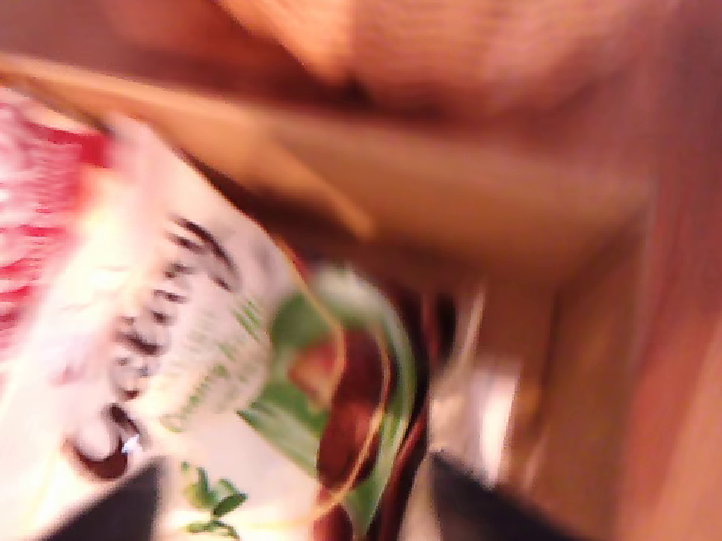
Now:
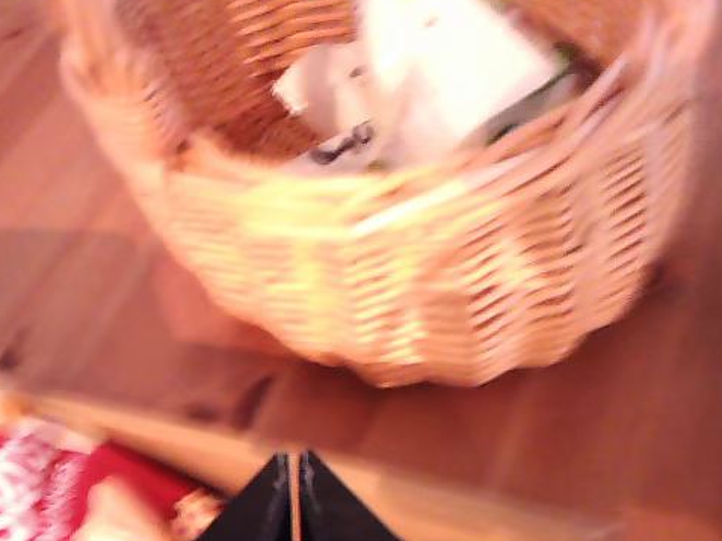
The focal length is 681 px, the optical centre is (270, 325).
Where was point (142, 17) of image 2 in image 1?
out of view
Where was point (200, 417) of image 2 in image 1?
hidden
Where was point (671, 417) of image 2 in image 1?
[640, 146]
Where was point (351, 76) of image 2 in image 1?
out of view
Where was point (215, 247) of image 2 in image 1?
out of view
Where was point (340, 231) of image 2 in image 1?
out of view
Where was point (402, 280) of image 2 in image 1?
out of view
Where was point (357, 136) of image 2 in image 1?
out of view
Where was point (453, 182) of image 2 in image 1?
out of view
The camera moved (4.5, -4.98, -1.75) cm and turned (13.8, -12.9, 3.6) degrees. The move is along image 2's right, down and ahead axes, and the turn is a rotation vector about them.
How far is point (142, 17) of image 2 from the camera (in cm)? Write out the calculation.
Match in image 1: out of view, so can't triangulate
Estimated depth ≈ 27.3 cm
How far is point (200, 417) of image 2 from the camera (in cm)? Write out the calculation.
Match in image 1: hidden, so can't triangulate
Estimated depth ≈ 29.4 cm
